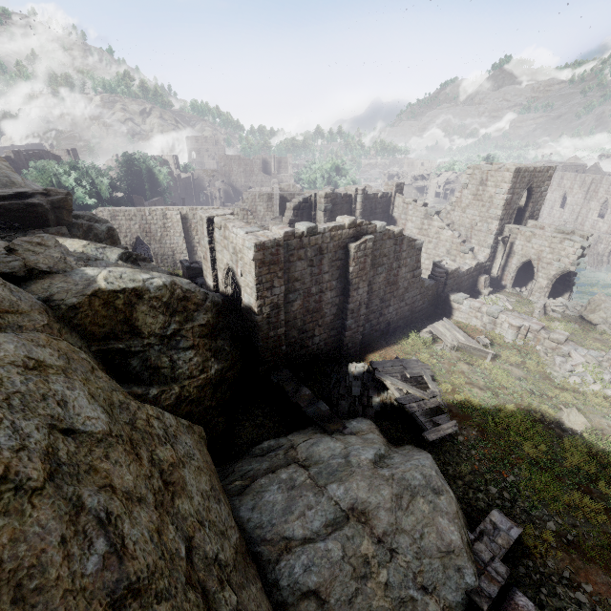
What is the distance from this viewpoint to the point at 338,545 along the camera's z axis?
7.32 m

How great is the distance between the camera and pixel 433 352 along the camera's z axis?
17516 mm

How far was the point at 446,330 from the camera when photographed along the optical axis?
1841 centimetres

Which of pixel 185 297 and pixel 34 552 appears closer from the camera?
pixel 34 552

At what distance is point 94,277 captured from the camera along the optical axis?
28.7 feet

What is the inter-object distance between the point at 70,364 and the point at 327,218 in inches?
810

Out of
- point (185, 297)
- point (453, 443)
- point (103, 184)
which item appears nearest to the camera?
point (185, 297)

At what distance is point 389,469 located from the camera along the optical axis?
8.74 meters

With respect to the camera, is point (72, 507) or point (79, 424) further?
point (79, 424)

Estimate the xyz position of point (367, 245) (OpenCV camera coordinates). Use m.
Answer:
(2.92, -2.83, 14.49)

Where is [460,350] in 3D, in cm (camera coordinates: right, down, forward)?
(895, 262, 1762)

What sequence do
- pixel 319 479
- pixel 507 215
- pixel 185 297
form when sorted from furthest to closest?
pixel 507 215 > pixel 185 297 > pixel 319 479

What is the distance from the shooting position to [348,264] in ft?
47.7

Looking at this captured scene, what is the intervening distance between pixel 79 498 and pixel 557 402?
17228mm

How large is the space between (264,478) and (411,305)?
1460 cm

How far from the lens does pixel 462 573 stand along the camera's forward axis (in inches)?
279

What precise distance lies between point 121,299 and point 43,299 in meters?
1.70

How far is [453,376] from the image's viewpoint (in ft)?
50.3

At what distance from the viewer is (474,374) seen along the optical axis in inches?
614

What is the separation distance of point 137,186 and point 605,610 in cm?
6236

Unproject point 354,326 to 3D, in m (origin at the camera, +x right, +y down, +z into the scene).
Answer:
(2.63, 1.10, 16.33)

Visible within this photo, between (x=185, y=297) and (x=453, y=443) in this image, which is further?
(x=453, y=443)

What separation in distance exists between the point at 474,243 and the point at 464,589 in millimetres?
27414
